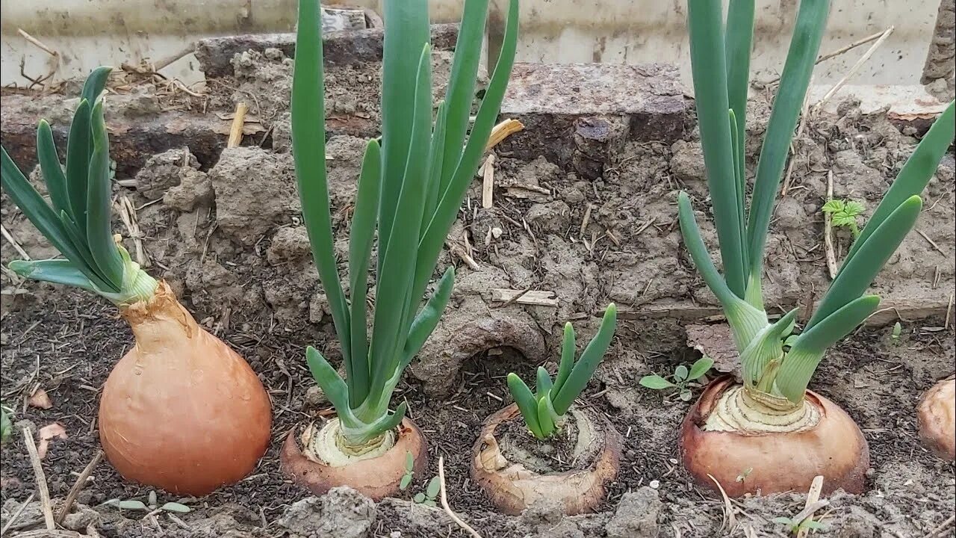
For the wood chip near 526,297 versus the small onion sprout near 565,381, closer to the camera is the small onion sprout.
The offset in depth of the point at 14,64 relative to the point at 337,122 is 82 millimetres.
From the viewpoint of this photo, the green leaf blade near 403,240 is 350 millimetres away.
Seen from the camera, the point at 651,173 lies at a depth of 519 millimetres.
